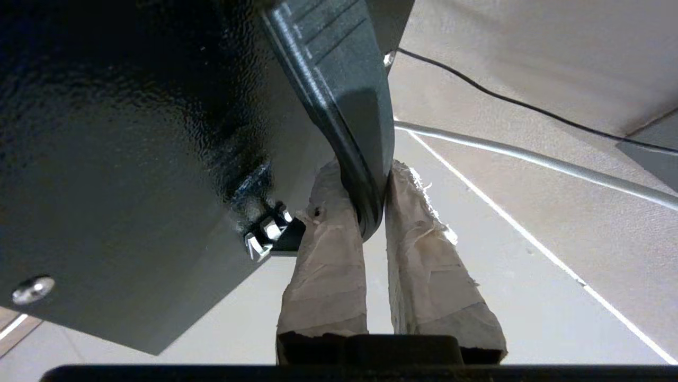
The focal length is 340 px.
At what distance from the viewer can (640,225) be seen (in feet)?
1.01

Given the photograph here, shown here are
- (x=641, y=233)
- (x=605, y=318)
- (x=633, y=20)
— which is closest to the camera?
(x=633, y=20)

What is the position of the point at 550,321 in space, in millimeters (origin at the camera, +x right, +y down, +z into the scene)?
(268, 162, 424)

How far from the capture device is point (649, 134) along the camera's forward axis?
0.23 metres

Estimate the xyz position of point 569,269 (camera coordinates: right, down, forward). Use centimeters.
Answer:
(30.4, 10.1, 44.2)

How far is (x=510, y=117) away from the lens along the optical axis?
32.8cm

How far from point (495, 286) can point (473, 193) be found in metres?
0.13

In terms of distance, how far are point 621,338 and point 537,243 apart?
0.14 meters

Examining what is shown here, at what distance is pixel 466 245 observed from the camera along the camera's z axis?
462 millimetres

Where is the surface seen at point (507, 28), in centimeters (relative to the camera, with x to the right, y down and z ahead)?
(12.8, -12.4, 25.5)

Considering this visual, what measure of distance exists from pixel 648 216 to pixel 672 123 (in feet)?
0.39

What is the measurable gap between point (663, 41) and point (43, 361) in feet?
2.37

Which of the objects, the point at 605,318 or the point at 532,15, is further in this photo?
the point at 605,318

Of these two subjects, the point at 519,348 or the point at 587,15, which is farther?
the point at 519,348

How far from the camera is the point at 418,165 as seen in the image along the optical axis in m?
0.51

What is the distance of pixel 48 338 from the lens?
1.561 ft

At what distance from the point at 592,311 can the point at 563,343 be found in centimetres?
5.7

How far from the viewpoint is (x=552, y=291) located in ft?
1.43

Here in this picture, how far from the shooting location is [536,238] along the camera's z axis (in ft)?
1.49

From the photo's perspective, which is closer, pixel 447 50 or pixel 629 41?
pixel 629 41

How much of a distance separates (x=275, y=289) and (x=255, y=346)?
0.08 metres

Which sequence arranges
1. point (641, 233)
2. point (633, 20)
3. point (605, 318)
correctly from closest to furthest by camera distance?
point (633, 20), point (641, 233), point (605, 318)

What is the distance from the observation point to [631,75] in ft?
0.69
